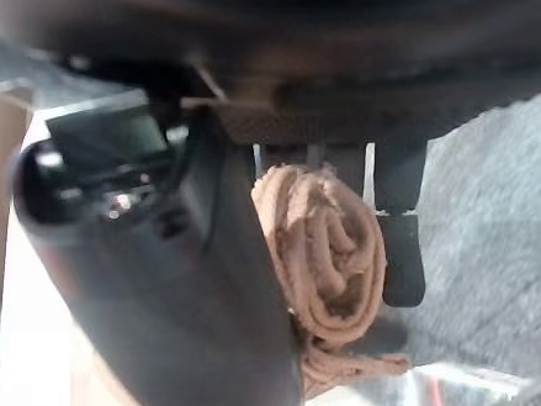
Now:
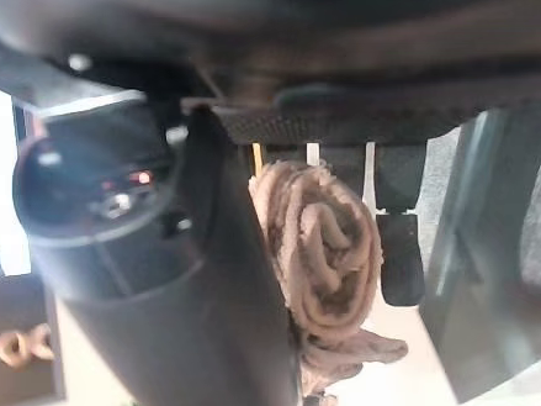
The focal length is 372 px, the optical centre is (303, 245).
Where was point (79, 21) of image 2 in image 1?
on the gripper
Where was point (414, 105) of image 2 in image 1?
on the gripper
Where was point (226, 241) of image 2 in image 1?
on the gripper
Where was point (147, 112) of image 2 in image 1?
on the gripper
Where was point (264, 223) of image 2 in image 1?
moved
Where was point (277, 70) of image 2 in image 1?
on the gripper
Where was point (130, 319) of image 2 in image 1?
on the gripper
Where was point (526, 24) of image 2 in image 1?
on the gripper
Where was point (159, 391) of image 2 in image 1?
on the gripper
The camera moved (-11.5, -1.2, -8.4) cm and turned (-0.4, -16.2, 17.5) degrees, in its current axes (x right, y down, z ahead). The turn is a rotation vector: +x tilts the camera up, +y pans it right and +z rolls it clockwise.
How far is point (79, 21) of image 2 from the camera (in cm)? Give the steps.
Same point in image 1: it moves with the camera, so can't triangulate
Estimated depth ~ 4.6 cm
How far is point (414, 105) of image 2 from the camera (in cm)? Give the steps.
Same point in image 1: it moves with the camera, so can't triangulate
Estimated depth ~ 6.0 cm
